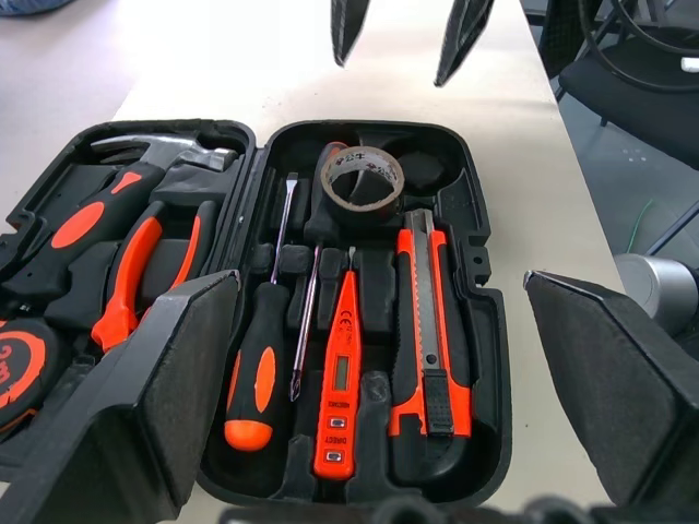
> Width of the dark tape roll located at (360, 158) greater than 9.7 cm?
No
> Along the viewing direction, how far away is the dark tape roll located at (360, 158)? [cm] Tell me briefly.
About 27.8 cm from the camera.
